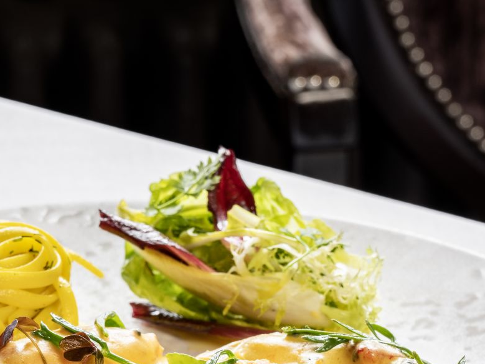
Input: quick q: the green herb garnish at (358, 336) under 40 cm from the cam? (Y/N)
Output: N.
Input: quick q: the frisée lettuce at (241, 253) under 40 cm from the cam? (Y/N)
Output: N.
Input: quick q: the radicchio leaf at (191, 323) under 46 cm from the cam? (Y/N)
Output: N.
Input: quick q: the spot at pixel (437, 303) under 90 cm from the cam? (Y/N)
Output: Y.
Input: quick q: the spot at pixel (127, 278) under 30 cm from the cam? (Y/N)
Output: N.
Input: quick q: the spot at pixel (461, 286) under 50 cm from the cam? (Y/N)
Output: N.
